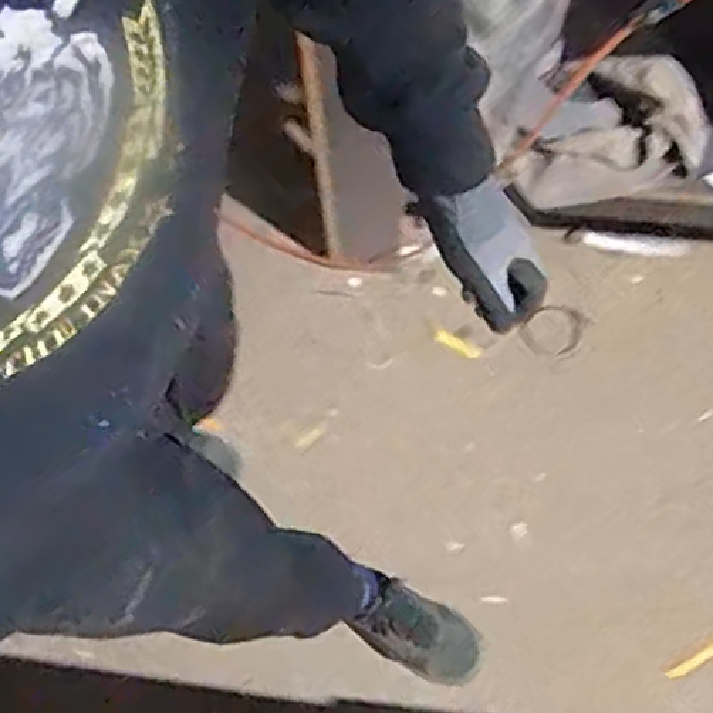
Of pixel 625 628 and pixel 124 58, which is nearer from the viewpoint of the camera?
pixel 124 58

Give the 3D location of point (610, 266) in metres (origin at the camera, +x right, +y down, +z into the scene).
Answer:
(0.448, -0.159, 1.574)

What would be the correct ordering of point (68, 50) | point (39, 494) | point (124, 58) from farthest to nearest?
point (39, 494) → point (124, 58) → point (68, 50)

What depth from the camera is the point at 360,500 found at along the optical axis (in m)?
1.47

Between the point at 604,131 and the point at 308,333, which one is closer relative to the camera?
the point at 604,131

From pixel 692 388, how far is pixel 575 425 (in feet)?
0.71

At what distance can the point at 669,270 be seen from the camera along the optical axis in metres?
1.56

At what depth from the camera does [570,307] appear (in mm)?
1559

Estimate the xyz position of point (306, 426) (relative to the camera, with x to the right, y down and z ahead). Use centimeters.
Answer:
(-8.5, 11.8, 148.4)

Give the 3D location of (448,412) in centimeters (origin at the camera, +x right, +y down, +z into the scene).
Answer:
(15.7, 9.6, 152.3)

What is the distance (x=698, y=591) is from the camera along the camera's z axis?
1495 millimetres

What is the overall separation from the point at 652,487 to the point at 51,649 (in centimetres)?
102.0

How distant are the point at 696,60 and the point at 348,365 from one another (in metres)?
0.71

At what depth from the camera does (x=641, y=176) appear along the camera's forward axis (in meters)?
1.19

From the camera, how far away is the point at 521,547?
147.5 centimetres

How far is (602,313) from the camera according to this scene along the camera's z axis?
1560 millimetres

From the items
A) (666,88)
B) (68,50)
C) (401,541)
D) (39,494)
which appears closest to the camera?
(68,50)

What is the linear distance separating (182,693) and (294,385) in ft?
1.70

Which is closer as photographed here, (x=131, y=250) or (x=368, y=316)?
(x=131, y=250)

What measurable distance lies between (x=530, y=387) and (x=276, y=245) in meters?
0.51

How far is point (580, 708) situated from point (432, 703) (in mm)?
231

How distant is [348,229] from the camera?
4.841 ft

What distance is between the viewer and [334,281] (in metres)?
1.54
